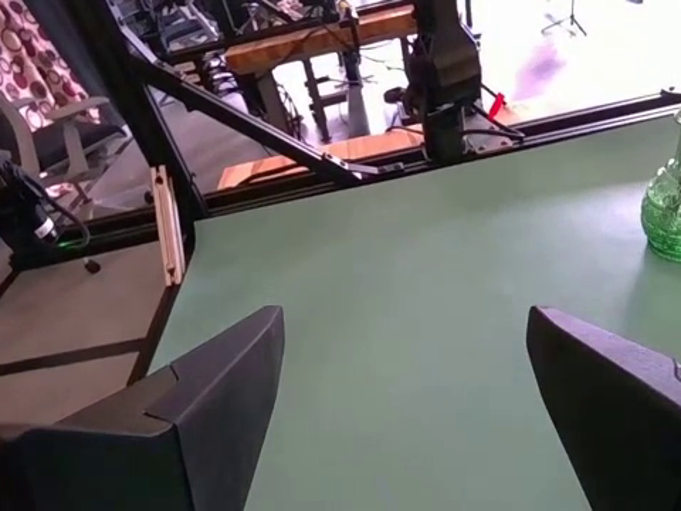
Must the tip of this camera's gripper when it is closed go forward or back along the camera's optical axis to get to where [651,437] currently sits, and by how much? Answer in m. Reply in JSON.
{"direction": "back", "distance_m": 0.044}

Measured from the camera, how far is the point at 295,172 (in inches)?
27.69

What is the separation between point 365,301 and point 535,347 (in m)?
0.363

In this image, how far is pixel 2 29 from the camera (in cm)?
307.5

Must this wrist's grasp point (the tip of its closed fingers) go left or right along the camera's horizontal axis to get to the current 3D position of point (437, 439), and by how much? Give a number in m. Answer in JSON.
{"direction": "right", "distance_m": 0.052}

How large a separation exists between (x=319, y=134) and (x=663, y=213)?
230.8 centimetres

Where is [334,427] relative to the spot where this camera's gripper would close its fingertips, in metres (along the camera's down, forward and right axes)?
(0.117, 0.254, -0.023)

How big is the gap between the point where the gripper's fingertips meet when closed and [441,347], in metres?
0.302

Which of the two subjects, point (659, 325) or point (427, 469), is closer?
point (427, 469)

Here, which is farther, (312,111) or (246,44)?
(312,111)

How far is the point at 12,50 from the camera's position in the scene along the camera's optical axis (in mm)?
3116

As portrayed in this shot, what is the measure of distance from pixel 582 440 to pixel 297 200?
1.886 feet

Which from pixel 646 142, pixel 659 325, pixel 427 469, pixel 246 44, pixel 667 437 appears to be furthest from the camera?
pixel 246 44

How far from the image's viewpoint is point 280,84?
168.1 cm

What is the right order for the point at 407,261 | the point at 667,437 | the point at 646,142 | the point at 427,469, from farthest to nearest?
the point at 646,142 > the point at 407,261 > the point at 427,469 > the point at 667,437

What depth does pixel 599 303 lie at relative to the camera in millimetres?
389

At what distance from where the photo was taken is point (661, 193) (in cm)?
38.1

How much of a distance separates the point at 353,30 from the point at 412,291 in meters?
1.255

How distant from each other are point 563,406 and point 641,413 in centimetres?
2.3

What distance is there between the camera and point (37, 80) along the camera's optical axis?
10.719ft

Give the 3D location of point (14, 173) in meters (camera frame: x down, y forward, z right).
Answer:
(-0.107, 0.631, -0.425)

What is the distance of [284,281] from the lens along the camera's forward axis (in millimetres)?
518

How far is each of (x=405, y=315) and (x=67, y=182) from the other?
2170 millimetres

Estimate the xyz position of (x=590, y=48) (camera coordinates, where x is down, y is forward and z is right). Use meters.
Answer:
(-1.373, 2.914, 1.663)

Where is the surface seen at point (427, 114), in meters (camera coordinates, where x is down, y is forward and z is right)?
(-0.180, 0.580, 0.112)

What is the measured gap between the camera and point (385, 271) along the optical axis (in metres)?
0.489
